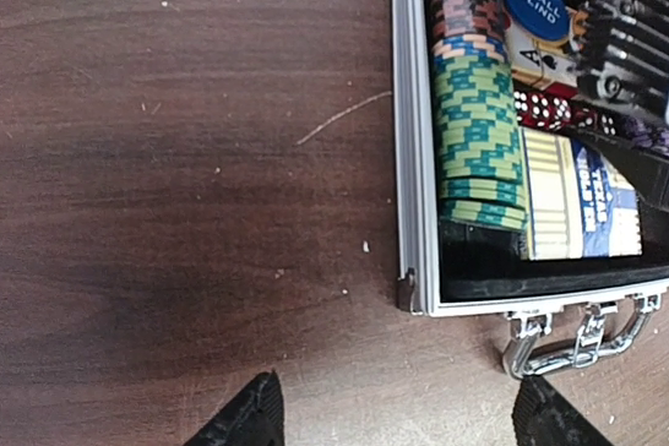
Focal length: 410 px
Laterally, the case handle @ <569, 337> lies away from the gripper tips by 0.10 m right.
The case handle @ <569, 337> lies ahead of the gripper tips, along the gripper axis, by 0.09 m.
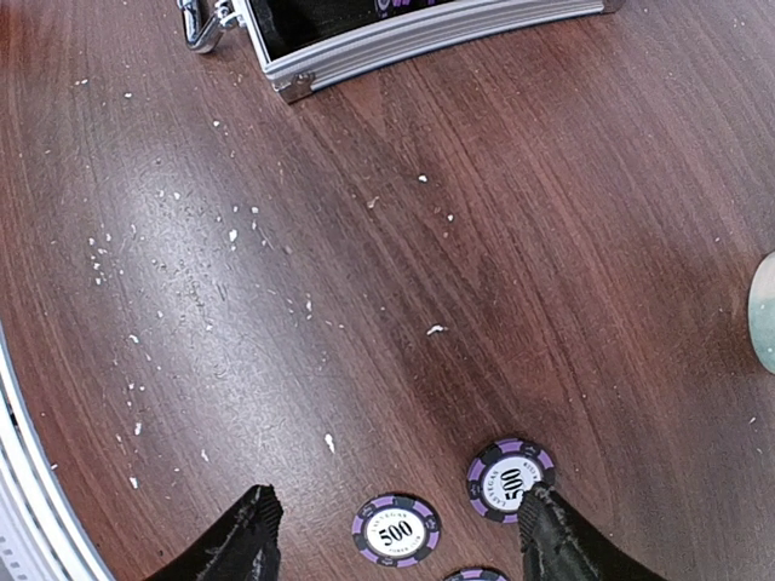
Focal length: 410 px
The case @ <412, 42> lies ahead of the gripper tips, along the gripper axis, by 0.14 m.
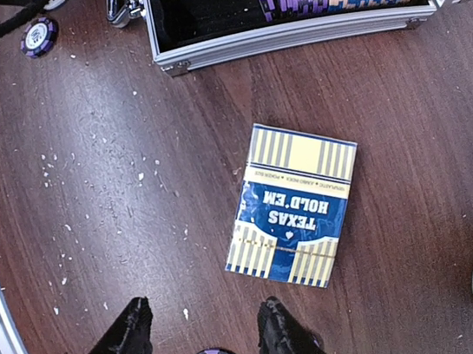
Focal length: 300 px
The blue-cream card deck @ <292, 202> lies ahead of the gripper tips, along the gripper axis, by 0.08 m.
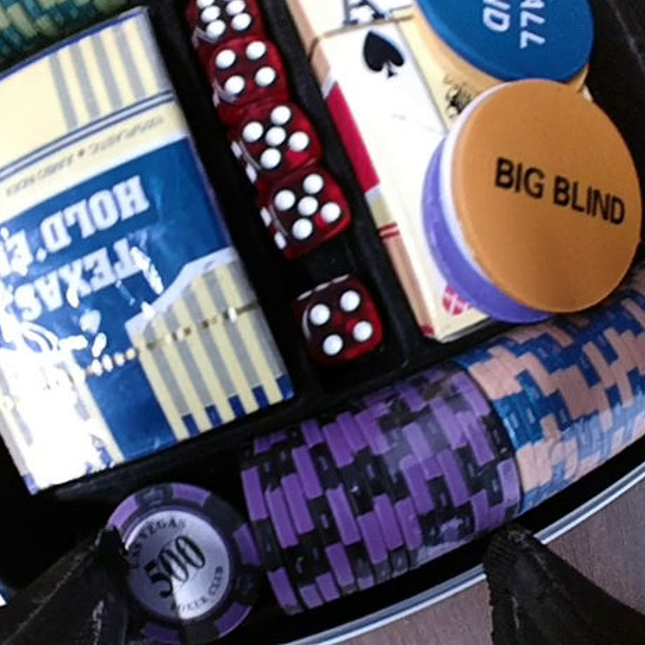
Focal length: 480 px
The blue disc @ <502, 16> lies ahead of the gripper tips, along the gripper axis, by 0.04 m.
